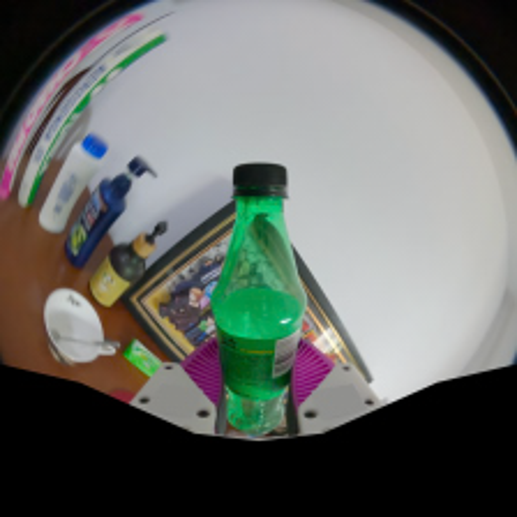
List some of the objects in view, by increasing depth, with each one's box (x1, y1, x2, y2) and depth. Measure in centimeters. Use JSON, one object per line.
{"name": "red object", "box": [108, 390, 134, 404], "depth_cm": 21.2}
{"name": "blue pump bottle", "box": [65, 157, 157, 268], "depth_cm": 23.3}
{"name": "yellow black pump bottle", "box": [90, 222, 166, 307], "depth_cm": 27.0}
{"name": "small green box", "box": [122, 339, 162, 376], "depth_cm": 28.6}
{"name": "framed picture", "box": [122, 201, 372, 381], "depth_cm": 37.1}

